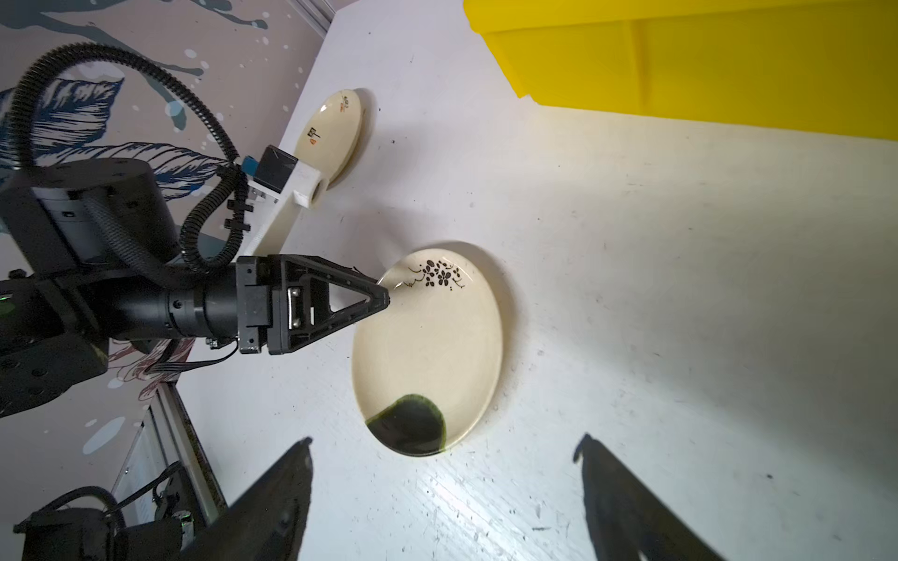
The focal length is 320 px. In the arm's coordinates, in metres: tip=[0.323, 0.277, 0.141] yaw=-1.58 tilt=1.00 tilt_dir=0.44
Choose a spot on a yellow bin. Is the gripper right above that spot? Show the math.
Yellow bin: at (765, 63)
Where the gripper would land: (565, 438)
Gap right in the picture ≈ 0.125 m
Gap up in the picture ≈ 0.151 m
Picture right, in the arm's axes = (cos(yaw), sin(yaw)) = (cos(-1.58), sin(-1.58)) = (-0.009, -1.000)
Picture up, in the arm's axes = (-sin(yaw), cos(yaw)) = (1.000, -0.009)
Move = gap right × picture right + gap up × picture up = 0.125 × (-0.009, -1.000) + 0.151 × (1.000, -0.009) = (0.150, -0.126) m
Target = tip + move = (0.323, 0.277) + (0.150, -0.126) = (0.473, 0.151) m
Distance to move = √(0.150² + (-0.126)²) = 0.196 m
Lined up (within 0.02 m)? 0.196 ≥ 0.02, so no
